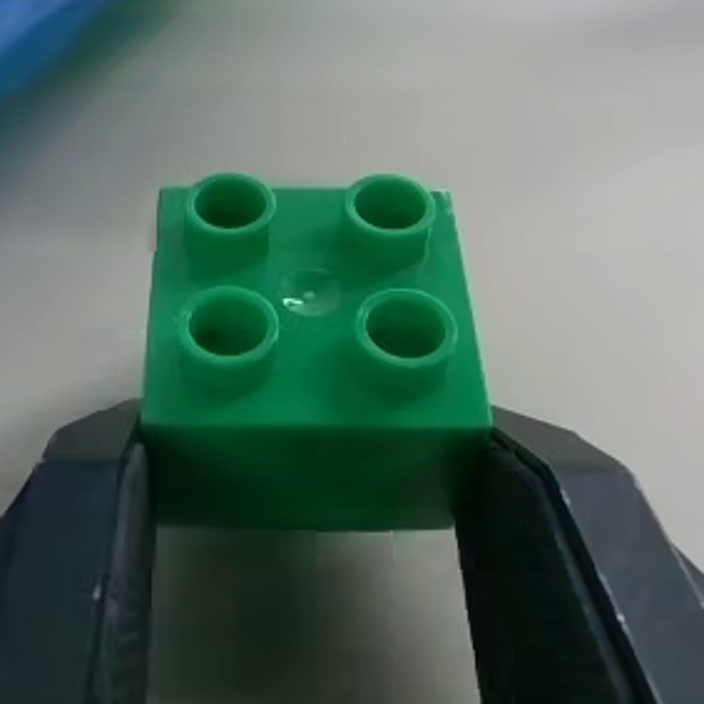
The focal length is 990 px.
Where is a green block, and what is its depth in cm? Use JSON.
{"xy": [309, 352], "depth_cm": 9.3}
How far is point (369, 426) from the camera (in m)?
0.09
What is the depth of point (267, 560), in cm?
9.7
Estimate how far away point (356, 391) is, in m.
0.09
